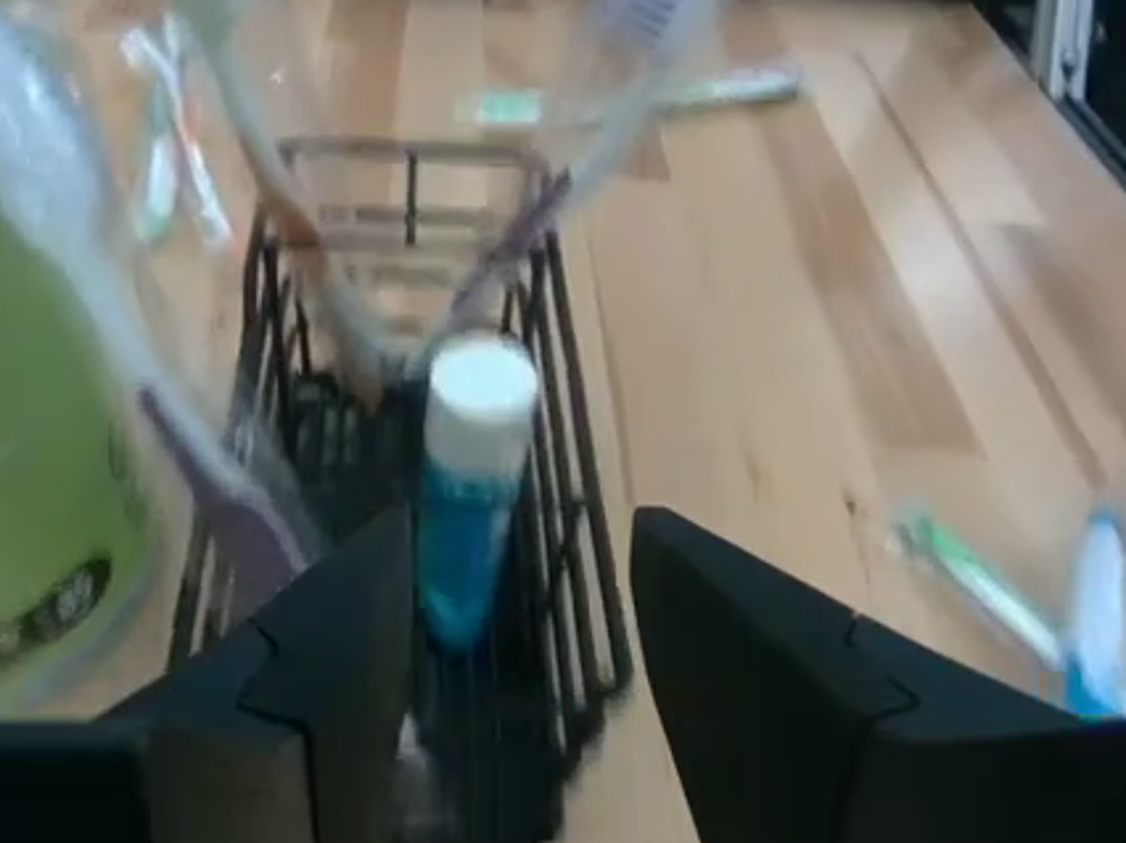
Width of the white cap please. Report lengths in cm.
Approx. 2.1 cm

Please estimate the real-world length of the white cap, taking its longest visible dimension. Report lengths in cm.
Approx. 3.1 cm

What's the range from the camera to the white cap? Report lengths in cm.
Approx. 17.6 cm

